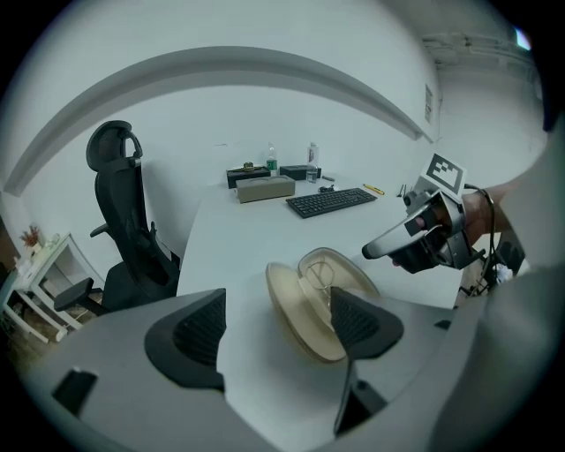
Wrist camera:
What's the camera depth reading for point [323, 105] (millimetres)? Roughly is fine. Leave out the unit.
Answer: 718
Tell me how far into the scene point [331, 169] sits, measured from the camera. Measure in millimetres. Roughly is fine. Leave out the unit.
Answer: 1027
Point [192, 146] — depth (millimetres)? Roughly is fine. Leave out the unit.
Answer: 593
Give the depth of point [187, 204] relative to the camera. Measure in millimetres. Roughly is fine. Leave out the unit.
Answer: 738
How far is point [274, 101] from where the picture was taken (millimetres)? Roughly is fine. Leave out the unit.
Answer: 621
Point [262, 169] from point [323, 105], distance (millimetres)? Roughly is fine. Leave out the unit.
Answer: 641
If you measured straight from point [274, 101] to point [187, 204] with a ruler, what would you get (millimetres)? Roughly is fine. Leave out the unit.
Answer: 825
